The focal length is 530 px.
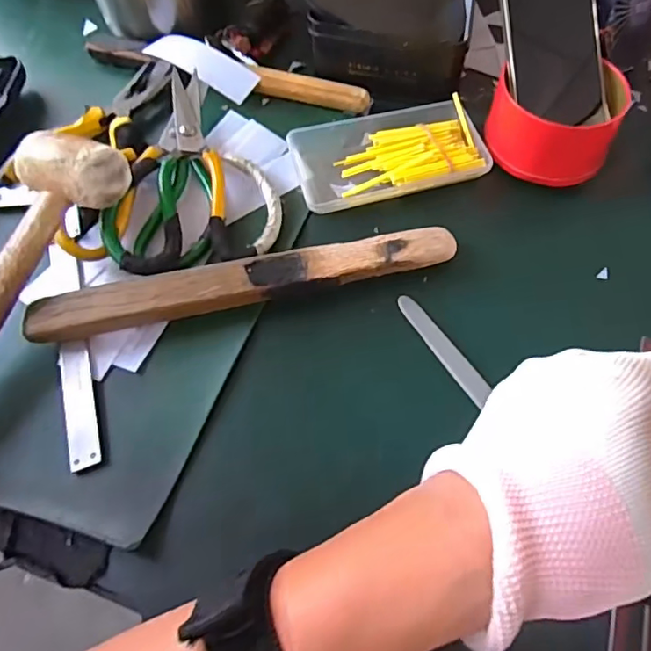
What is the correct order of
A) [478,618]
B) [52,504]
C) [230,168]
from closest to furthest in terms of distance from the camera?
[478,618] → [52,504] → [230,168]

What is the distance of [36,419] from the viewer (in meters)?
0.355

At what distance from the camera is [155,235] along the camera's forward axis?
15.47 inches

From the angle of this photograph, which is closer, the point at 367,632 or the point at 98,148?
the point at 367,632

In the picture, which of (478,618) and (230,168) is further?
(230,168)

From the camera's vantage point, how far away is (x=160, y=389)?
362 mm

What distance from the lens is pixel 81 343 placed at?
375 millimetres

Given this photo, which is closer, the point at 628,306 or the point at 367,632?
the point at 367,632

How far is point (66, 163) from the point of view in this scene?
0.345 meters

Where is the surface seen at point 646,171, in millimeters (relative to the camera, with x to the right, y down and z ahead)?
(273, -131, 405)

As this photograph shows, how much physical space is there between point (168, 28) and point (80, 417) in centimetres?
35.0

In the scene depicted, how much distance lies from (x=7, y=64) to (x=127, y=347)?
0.899 feet

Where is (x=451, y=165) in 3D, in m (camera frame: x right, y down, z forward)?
(0.100, -0.128, 0.394)

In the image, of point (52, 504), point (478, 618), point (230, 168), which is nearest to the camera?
point (478, 618)

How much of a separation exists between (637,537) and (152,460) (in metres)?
0.258

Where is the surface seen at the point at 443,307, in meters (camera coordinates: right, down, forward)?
(0.085, -0.016, 0.372)

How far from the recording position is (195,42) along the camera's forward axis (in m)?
0.451

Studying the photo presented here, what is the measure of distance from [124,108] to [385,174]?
0.230m

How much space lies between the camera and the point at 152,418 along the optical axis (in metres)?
0.354

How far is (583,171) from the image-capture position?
1.270ft

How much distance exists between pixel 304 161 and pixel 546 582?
32.9 centimetres

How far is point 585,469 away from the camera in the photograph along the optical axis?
0.599 ft

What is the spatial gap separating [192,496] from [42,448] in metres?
0.092
